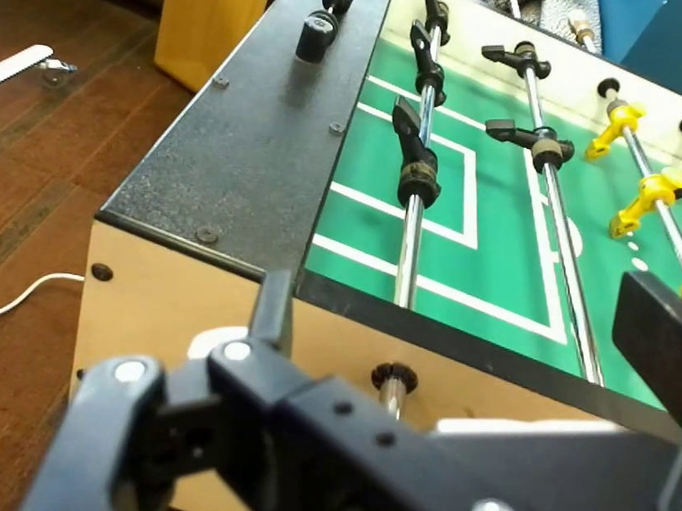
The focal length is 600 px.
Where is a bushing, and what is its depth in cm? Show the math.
Location: (395, 372)
Edge pixels: (371, 373), (417, 379)
Apparent size = √((417 − 371)² + (379 − 373)²) = 46 px
Physical size ≈ 2.8 cm
Distance = focal length × physical size / apparent size = 600 × 2.8 / 46 = 36.5 cm
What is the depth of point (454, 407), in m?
0.377
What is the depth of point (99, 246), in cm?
35.2
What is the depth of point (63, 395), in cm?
128.9
